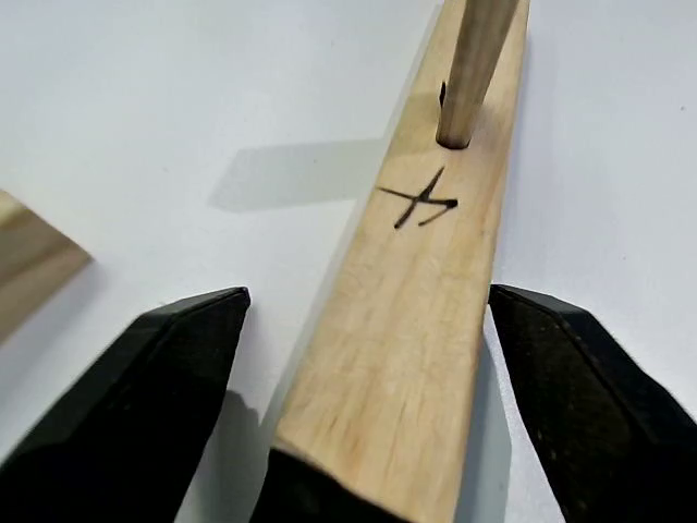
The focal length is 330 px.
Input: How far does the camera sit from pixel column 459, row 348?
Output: 3.1 inches
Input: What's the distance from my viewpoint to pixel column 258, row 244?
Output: 4.5 inches
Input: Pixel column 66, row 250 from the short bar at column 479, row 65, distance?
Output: 5.0 inches
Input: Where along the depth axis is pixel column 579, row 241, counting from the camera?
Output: 4.9 inches
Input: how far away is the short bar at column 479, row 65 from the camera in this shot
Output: 3.4 inches
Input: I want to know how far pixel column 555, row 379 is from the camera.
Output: 2.6 inches
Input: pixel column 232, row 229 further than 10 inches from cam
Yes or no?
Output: no
